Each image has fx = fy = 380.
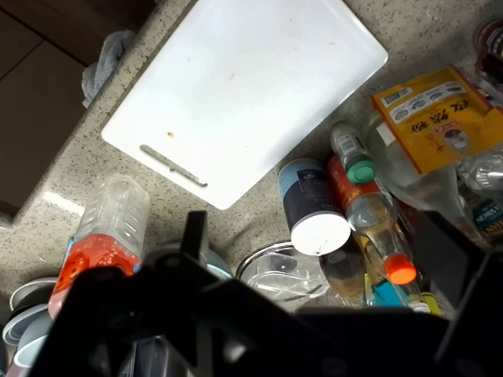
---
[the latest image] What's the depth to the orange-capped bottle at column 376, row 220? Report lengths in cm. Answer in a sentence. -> The depth is 53.0 cm.
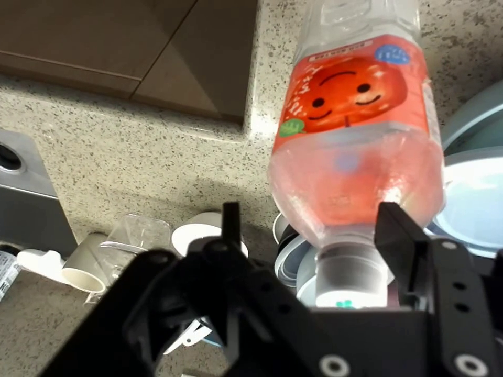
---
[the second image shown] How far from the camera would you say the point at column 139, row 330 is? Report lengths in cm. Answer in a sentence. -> The point at column 139, row 330 sits about 8.7 cm away.
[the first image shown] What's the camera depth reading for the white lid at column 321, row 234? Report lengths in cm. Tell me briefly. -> Looks like 56.7 cm.
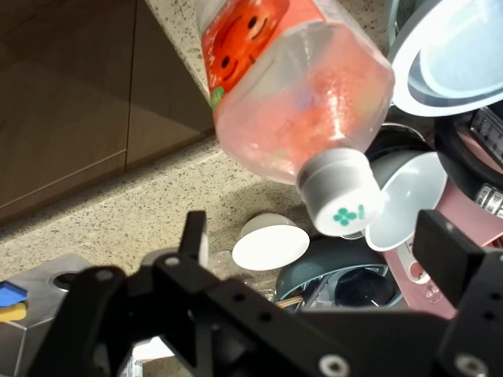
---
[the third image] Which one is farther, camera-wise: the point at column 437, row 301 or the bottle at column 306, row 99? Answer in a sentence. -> The point at column 437, row 301 is more distant.
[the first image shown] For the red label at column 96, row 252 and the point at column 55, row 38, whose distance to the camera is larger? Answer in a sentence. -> That would be the point at column 55, row 38.
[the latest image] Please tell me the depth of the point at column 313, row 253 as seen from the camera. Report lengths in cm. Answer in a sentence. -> The depth is 66.4 cm.
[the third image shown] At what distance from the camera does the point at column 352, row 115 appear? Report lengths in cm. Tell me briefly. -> Depth: 17.2 cm.
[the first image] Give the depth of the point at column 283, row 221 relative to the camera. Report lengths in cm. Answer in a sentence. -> The point at column 283, row 221 sits about 74.0 cm away.
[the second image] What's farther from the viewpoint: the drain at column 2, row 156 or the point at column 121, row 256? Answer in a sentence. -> I'd go with the drain at column 2, row 156.
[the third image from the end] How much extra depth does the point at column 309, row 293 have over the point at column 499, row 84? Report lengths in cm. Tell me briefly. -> Around 26.5 cm deeper.
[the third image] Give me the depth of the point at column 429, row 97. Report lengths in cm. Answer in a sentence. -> That's 39.7 cm.
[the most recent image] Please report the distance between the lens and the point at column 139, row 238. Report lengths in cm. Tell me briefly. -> Approximately 64.3 cm.
